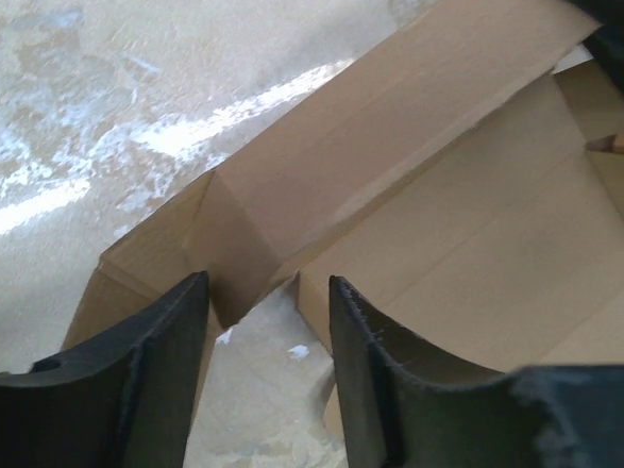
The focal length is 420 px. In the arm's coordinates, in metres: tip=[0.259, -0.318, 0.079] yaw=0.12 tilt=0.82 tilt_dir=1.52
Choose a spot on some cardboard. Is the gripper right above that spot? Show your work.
Cardboard: pixel (494, 255)
Where the gripper would land: (267, 284)
Gap right in the picture ≈ 0.143 m
Gap up in the picture ≈ -0.001 m
Picture right, in the arm's axes = (cos(yaw), sin(yaw)) = (cos(0.12), sin(0.12)) = (0.993, 0.120)
Picture up, in the arm's axes = (-sin(yaw), cos(yaw)) = (-0.120, 0.993)
Move = gap right × picture right + gap up × picture up = 0.143 × (0.993, 0.120) + (-0.001) × (-0.120, 0.993) = (0.142, 0.016) m
Target = tip + move = (0.259, -0.318) + (0.142, 0.016) = (0.401, -0.302) m
Length of the move = √(0.142² + 0.016²) = 0.143 m
Lined up (within 0.02 m)? 0.143 ≥ 0.02, so no
